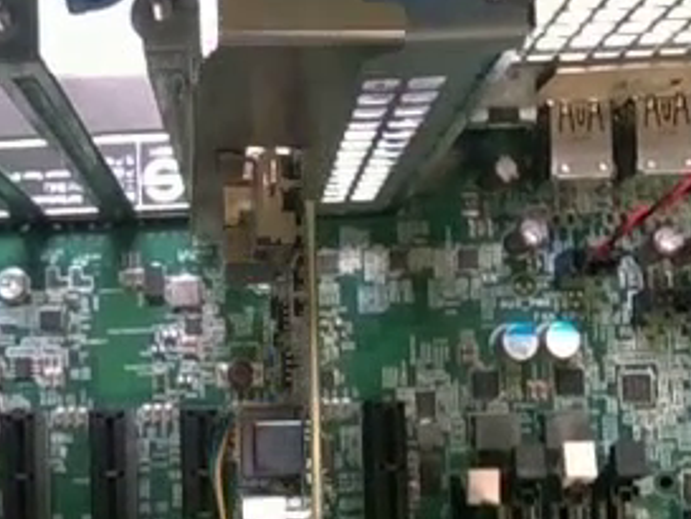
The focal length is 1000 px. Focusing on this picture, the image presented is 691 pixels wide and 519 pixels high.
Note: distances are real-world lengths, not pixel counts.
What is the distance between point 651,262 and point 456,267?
42 millimetres

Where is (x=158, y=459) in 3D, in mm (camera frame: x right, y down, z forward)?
(-43, 46, 224)

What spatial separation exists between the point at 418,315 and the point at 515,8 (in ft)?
0.370

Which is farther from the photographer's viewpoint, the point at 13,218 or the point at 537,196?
the point at 537,196

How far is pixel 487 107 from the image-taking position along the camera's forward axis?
0.707 ft

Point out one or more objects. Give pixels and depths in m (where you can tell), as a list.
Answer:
- motherboard (563, 386): 0.234 m
- gpu (272, 512)

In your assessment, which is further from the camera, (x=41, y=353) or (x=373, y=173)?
(x=41, y=353)

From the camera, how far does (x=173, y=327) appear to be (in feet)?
0.750

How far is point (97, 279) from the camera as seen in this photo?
0.229 metres

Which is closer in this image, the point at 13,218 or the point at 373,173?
the point at 373,173

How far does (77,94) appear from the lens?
0.146 metres

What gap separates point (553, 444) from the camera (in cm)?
22.7

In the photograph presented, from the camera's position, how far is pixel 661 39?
200 mm

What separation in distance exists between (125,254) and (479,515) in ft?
0.323

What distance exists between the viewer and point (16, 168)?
182 millimetres

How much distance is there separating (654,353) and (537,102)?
0.063m

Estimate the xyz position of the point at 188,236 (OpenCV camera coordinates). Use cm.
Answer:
(-3.7, -0.5, 23.2)

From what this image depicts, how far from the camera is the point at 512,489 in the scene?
0.215 m
